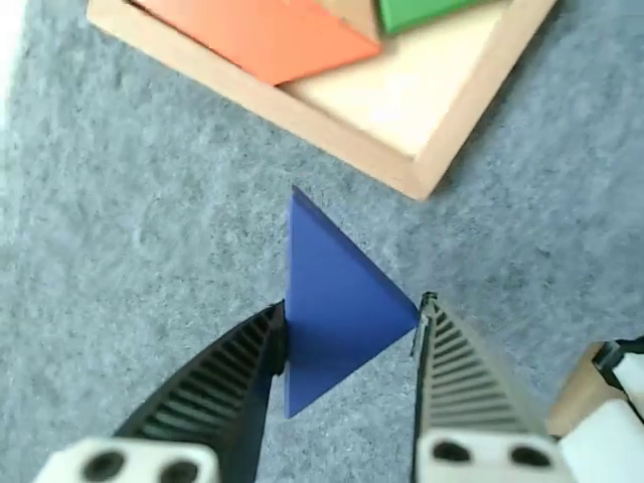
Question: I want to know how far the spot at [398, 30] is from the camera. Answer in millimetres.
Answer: 127 millimetres

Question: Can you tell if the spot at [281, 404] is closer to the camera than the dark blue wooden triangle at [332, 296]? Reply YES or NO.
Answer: NO

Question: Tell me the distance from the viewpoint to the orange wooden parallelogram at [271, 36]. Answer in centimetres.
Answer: 13 centimetres

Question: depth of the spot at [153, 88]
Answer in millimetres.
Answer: 147 millimetres

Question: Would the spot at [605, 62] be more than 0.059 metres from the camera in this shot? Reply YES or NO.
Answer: YES

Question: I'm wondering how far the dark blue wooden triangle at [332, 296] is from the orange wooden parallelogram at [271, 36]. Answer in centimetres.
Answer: 8 centimetres

